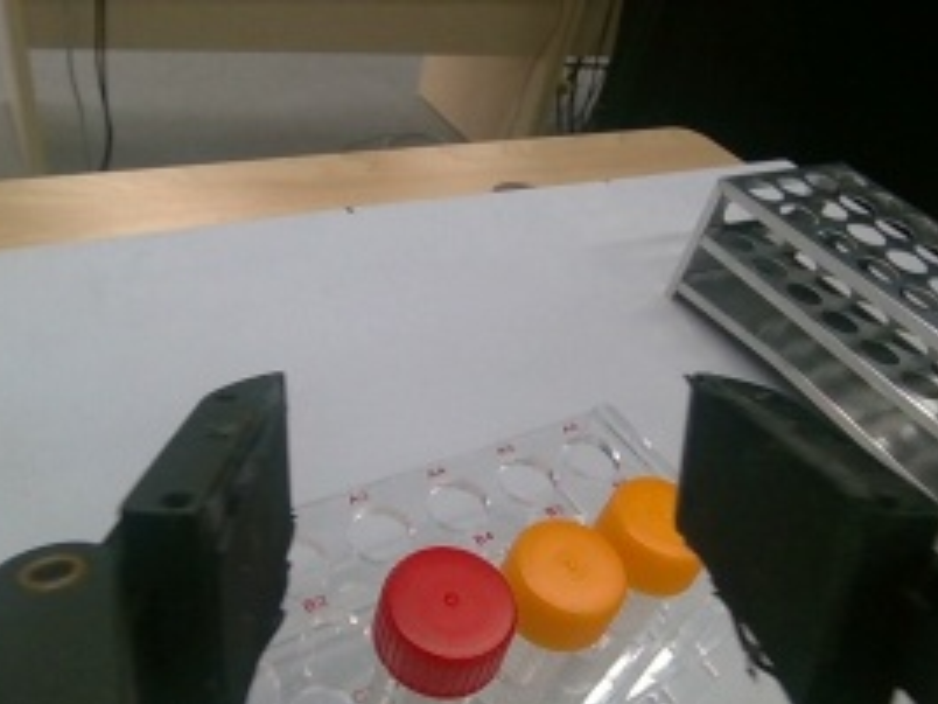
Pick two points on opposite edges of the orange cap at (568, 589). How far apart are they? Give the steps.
Real size ≈ 2.2 cm
Endpoints: (551, 520), (583, 645)
Size in pixels = sqrt((583 - 551)^2 + (645 - 520)^2) = 129 px
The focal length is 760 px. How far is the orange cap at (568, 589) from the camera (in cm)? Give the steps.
Distance from the camera = focal length * real size / size in pixels = 760 * 2.2 / 129 = 13.0 cm
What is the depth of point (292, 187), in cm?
48.6
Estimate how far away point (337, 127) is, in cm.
209.7
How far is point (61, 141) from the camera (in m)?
1.671
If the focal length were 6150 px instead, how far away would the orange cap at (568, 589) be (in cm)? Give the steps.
Distance from the camera = focal length * real size / size in pixels = 6150 * 2.2 / 129 = 104.9 cm
